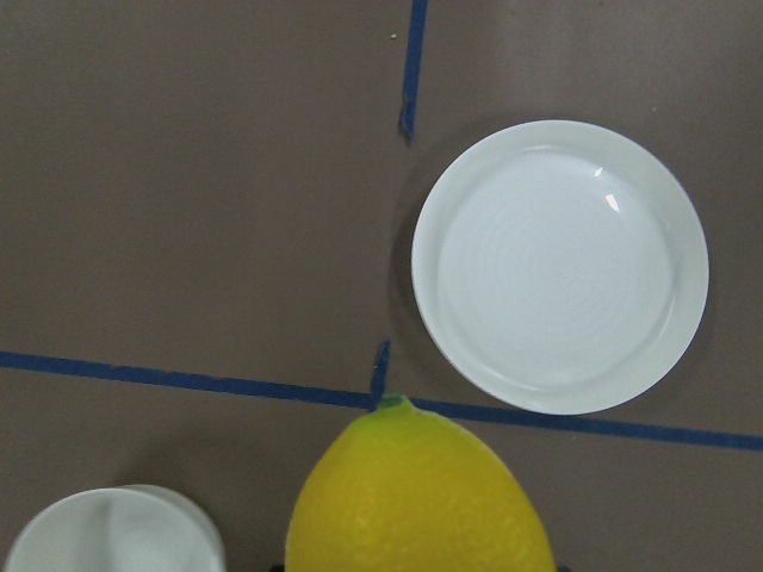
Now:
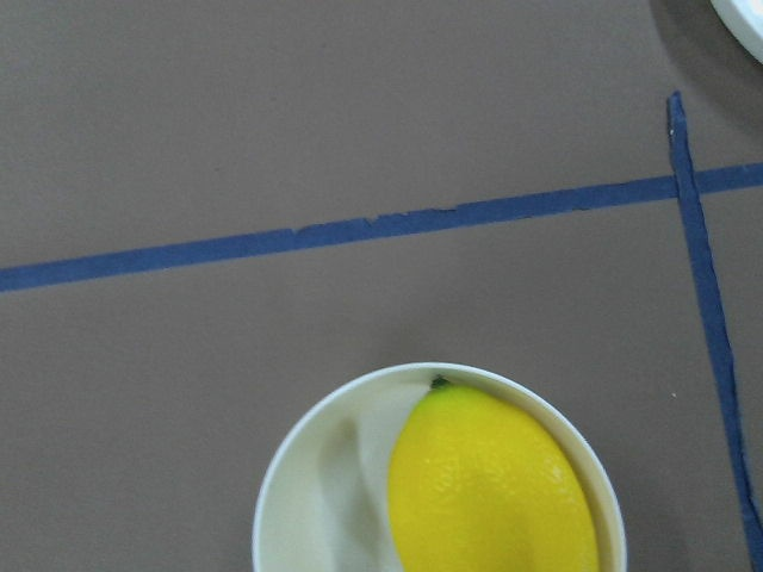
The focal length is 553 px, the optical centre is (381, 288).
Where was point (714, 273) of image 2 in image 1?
hidden
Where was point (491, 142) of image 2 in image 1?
[259, 342]
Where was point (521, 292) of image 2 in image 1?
[250, 445]
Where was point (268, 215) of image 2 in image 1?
[100, 351]
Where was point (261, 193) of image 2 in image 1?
[99, 336]
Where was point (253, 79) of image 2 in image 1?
[113, 256]
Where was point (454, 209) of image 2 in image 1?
[223, 379]
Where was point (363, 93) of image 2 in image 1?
[184, 286]
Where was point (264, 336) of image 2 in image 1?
[76, 431]
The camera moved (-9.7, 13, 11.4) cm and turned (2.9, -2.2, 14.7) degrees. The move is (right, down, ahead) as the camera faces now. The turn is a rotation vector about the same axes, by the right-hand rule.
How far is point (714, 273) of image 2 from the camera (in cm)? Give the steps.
Match in image 1: hidden, so can't triangulate
Estimated depth ≈ 22.6 cm
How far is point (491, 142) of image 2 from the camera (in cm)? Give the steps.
Match in image 1: (259, 342)
Lens distortion: small
Corrected for the turn = (259, 342) rotated by (-2.9, 2.2, -14.7) degrees = (301, 396)
Disparity in y = 396 - 142 = 254 px
Pixels from centre = 396 - 288 = 108 px
Depth = (focal length * move down - pixels from centre * move ahead) / disparity = (553 * 13 - 108 * 11.4) / 254 = (7189 - 1231.2) / 254 = 5957.8 / 254 = 23.5 cm
